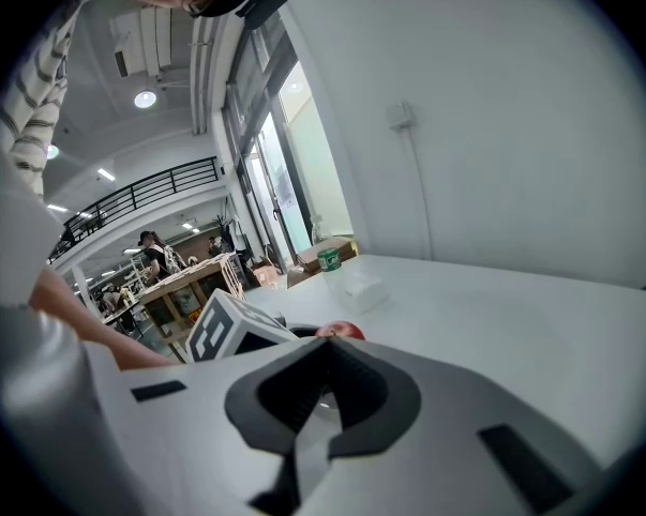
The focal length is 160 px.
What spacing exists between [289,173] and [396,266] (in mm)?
1508

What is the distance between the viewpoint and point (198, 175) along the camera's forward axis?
11.587 feet

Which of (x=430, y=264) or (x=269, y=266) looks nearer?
(x=430, y=264)

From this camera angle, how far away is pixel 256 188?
279.0 cm

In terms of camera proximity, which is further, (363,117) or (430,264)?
(363,117)

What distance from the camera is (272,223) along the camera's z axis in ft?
9.635

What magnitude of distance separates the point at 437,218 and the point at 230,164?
14.177 feet

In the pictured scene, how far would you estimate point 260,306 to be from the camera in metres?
0.525

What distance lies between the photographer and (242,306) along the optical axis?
130 mm

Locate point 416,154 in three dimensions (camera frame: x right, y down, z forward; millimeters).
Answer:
(308, -345, 434)

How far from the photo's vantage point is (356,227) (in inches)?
30.22

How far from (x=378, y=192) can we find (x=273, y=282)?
2728 mm

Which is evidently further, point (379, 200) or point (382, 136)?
point (379, 200)

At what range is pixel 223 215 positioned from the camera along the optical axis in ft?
14.453

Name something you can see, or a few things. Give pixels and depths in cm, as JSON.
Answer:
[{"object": "apple", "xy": [341, 331], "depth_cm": 20.7}]

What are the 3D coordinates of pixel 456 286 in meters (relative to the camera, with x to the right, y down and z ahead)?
(0.301, 0.066, 0.297)

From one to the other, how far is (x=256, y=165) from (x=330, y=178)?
2204mm

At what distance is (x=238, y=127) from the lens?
2470 mm
